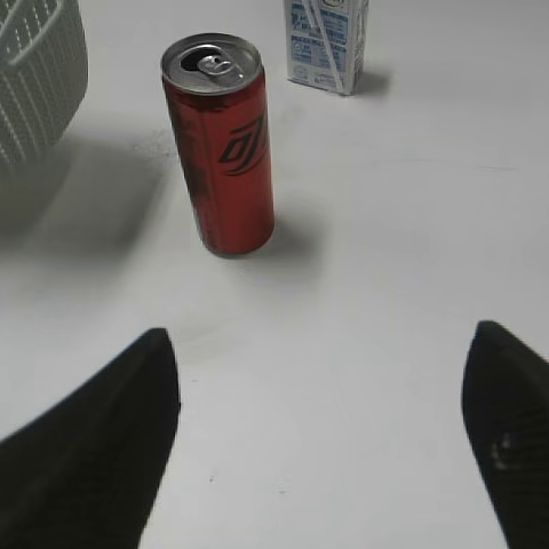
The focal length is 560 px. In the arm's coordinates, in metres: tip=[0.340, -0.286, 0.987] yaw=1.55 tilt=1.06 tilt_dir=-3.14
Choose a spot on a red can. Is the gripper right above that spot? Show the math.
Red can: pixel (214, 77)
Where the gripper would land: (332, 537)
Error right in the picture ≈ -0.055 m
Error up in the picture ≈ 0.192 m
Picture right, in the arm's axes = (cos(yaw), sin(yaw)) = (cos(1.55), sin(1.55)) = (0.021, 1.000)
Picture up, in the arm's axes = (-sin(yaw), cos(yaw)) = (-1.000, 0.021)
Move = error right * picture right + error up * picture up = -0.055 * (0.021, 1.000) + 0.192 * (-1.000, 0.021) = (-0.193, -0.051) m
Target = tip + move = (0.340, -0.286) + (-0.193, -0.051) = (0.147, -0.337) m
Length of the move = sqrt((-0.193)^2 + (-0.051)^2) = 0.200 m
Lined up (within 0.02 m)? 0.200 >= 0.02, so no
